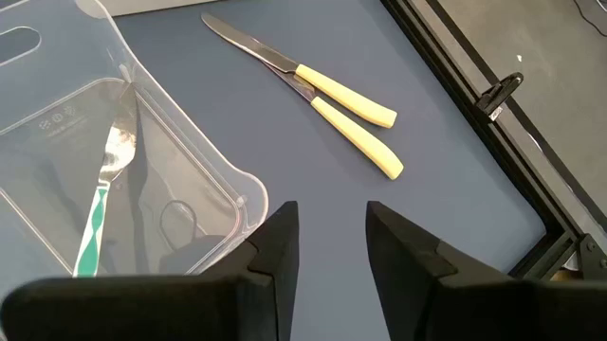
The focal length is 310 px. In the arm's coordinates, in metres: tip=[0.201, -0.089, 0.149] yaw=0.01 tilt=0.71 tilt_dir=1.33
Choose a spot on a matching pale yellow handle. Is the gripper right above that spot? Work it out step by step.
Matching pale yellow handle: pixel (361, 105)
Spot straight below the gripper: (274, 250)
Error right in the image ≈ 0.080 m
Error up in the image ≈ 0.141 m
Image right, in the arm's axes = (cos(yaw), sin(yaw)) = (cos(0.01), sin(0.01)) = (1.000, 0.010)
Image up, in the arm's axes = (-sin(yaw), cos(yaw)) = (-0.010, 1.000)
Move = error right * image right + error up * image up = 0.080 * (1.000, 0.010) + 0.141 * (-0.010, 1.000) = (0.079, 0.142) m
Goal = tip + move = (0.201, -0.089) + (0.079, 0.142) = (0.280, 0.053) m
Length of the move = sqrt(0.079^2 + 0.142^2) = 0.162 m
Lined up (within 0.02 m)? 0.162 >= 0.02, so no
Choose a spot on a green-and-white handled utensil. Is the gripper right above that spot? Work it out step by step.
Green-and-white handled utensil: pixel (120, 142)
Spot straight below the gripper: (274, 250)
Error right in the image ≈ -0.130 m
Error up in the image ≈ 0.082 m
Image right, in the arm's axes = (cos(yaw), sin(yaw)) = (cos(0.01), sin(0.01)) = (1.000, 0.010)
Image up, in the arm's axes = (-sin(yaw), cos(yaw)) = (-0.010, 1.000)
Move = error right * image right + error up * image up = -0.130 * (1.000, 0.010) + 0.082 * (-0.010, 1.000) = (-0.131, 0.081) m
Goal = tip + move = (0.201, -0.089) + (-0.131, 0.081) = (0.070, -0.008) m
Length of the move = sqrt((-0.131)^2 + 0.081^2) = 0.154 m
Lined up (within 0.02 m)? 0.154 >= 0.02, so no
